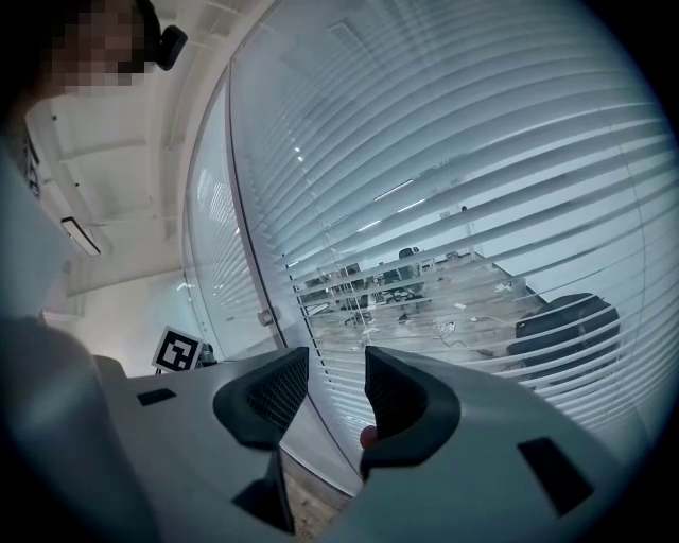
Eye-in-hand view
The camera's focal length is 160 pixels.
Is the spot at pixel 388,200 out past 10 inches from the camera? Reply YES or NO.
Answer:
NO
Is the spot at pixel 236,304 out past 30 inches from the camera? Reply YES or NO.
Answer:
NO
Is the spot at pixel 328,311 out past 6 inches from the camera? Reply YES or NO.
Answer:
YES
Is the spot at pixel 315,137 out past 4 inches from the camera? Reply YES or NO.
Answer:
YES
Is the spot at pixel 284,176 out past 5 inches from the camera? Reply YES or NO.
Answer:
YES
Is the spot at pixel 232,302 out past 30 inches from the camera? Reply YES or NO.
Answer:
NO
